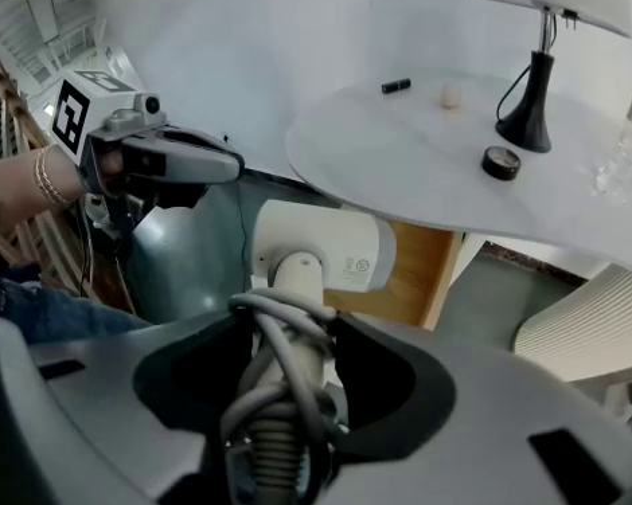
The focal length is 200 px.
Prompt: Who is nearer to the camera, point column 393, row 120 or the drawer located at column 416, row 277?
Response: Looks like point column 393, row 120.

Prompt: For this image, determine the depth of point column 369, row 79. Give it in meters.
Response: About 0.566m.

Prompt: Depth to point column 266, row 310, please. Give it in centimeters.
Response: 9.3cm, roughly.

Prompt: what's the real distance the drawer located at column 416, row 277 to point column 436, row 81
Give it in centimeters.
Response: 50.4cm or so.

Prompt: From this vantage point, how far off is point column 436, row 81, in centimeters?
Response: It's about 37.8cm away.

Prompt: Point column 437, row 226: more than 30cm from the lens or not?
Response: Nope

